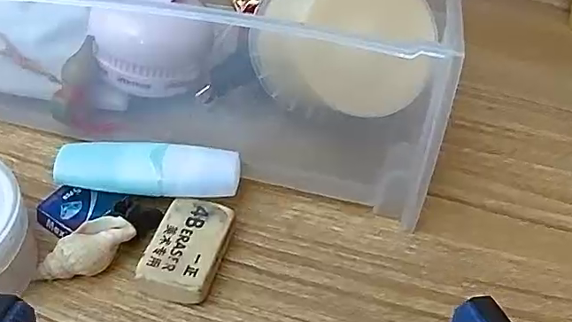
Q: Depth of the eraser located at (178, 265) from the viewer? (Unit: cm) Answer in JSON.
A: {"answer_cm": 17.7}
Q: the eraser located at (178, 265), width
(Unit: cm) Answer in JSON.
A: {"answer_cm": 2.5}
